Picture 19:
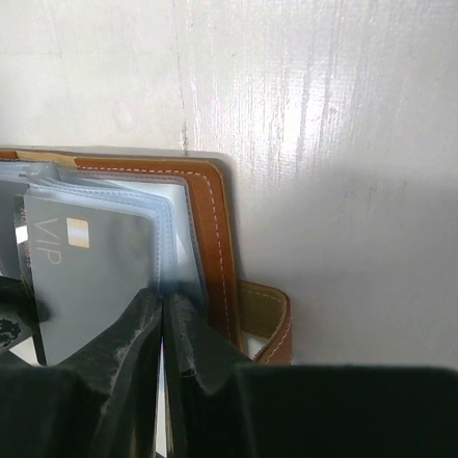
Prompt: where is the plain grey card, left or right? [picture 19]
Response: left

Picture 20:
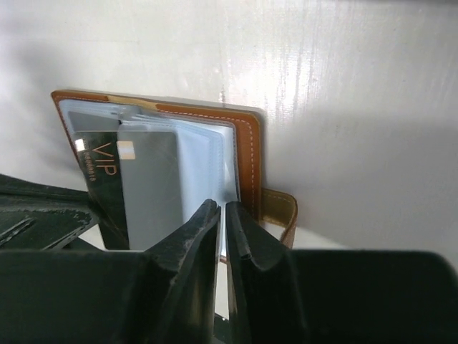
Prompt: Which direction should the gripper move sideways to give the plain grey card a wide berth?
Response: right

